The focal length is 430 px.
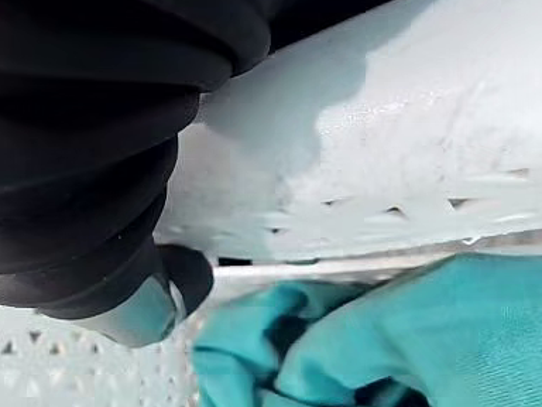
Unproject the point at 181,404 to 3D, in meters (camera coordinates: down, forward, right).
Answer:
(0.098, 0.200, -0.044)

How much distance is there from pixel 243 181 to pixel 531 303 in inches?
2.91

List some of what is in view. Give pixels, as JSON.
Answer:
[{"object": "teal cloth", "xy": [417, 400]}]

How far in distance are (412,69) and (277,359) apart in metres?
0.116

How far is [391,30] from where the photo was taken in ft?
0.225

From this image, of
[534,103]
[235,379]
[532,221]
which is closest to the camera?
[534,103]

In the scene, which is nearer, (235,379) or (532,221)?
(532,221)

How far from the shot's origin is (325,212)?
8.3 centimetres

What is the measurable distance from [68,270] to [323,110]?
0.157 feet

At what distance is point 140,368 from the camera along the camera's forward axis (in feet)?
0.601

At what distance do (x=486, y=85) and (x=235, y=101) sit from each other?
41 millimetres

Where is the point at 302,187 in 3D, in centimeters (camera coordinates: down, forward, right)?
(-0.3, 7.7, 0.6)

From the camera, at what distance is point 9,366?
0.137 m

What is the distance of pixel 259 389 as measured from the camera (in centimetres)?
15.0

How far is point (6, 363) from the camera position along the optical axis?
0.136 m

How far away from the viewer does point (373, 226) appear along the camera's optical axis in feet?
0.298

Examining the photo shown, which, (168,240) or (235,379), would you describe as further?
(235,379)

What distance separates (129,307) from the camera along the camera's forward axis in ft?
0.268
